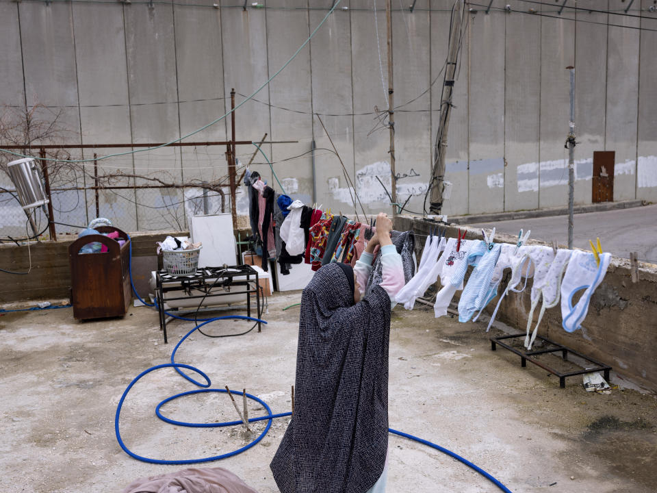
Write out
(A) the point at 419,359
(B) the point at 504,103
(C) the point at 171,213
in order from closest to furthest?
(A) the point at 419,359 < (C) the point at 171,213 < (B) the point at 504,103

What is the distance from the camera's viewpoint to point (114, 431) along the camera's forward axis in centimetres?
491

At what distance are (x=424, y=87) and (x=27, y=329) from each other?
13.1m

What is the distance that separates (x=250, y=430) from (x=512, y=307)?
399cm

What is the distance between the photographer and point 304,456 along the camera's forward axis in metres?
2.74

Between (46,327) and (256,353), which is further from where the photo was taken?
(46,327)

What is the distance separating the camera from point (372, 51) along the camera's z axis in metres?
16.6

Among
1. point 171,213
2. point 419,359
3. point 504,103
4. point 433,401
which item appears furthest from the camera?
point 504,103

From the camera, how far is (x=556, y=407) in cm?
508

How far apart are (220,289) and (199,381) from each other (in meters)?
3.00

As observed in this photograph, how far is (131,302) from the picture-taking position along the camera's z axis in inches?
380

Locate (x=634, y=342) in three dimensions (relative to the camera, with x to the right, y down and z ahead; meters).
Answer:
(2.82, 0.88, 5.29)

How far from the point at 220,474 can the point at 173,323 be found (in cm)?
501

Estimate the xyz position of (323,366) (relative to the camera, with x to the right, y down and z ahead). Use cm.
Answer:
(-2, 56, 267)

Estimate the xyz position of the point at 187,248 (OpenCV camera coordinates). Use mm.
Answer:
(-2022, 24, 8195)

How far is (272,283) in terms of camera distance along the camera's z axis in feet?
33.8

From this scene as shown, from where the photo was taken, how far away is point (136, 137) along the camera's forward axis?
15.0 m

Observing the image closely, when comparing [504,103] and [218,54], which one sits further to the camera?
[504,103]

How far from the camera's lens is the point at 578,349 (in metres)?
6.06

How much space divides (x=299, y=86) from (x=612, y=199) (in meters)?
12.4

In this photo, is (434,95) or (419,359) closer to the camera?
(419,359)

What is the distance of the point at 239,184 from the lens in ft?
35.1

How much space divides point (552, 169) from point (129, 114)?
44.9 feet
